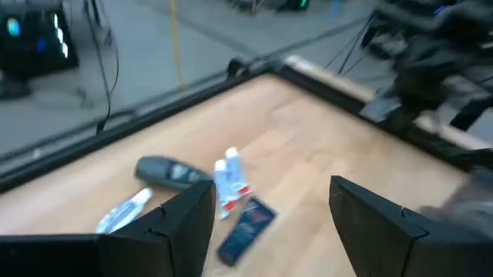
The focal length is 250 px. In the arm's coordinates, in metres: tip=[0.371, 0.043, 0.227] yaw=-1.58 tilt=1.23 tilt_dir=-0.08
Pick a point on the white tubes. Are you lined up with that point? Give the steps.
White tubes: pixel (227, 181)
Spot straight below the gripper: below the image
Offset right in the image ≈ -0.003 m
Offset up in the image ≈ 0.178 m
Image right, in the arm's axes = (cos(yaw), sin(yaw)) = (cos(-1.58), sin(-1.58)) = (-0.009, -1.000)
Image up, in the arm's axes = (-sin(yaw), cos(yaw)) = (1.000, -0.009)
Move = offset right * image right + offset up * image up = -0.003 * (-0.009, -1.000) + 0.178 * (1.000, -0.009) = (0.178, 0.001) m
Target = tip + move = (0.371, 0.043) + (0.178, 0.001) = (0.549, 0.044) m
Length of the move = sqrt(0.178^2 + 0.001^2) = 0.178 m
Lined up (within 0.02 m)? 0.178 >= 0.02, so no
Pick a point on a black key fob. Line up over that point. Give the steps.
Black key fob: pixel (173, 171)
Spot straight below the gripper: below the image
Offset right in the image ≈ -0.082 m
Offset up in the image ≈ 0.172 m
Image right, in the arm's axes = (cos(yaw), sin(yaw)) = (cos(-1.58), sin(-1.58)) = (-0.009, -1.000)
Image up, in the arm's axes = (-sin(yaw), cos(yaw)) = (1.000, -0.009)
Move = offset right * image right + offset up * image up = -0.082 * (-0.009, -1.000) + 0.172 * (1.000, -0.009) = (0.173, 0.080) m
Target = tip + move = (0.371, 0.043) + (0.173, 0.080) = (0.544, 0.123) m
Length of the move = sqrt(0.173^2 + 0.080^2) = 0.191 m
Lined up before moving (within 0.02 m)? 0.191 >= 0.02, so no
